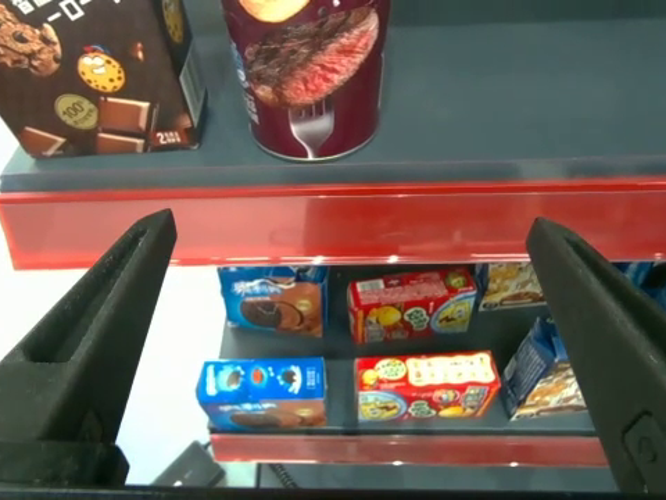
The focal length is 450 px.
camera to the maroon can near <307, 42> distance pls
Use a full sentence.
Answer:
Looking through the camera, the maroon can near <307, 42> is about 6.7 inches away.
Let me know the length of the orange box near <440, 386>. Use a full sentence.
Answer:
The object referred to as the orange box near <440, 386> is roughly 5.8 inches long.
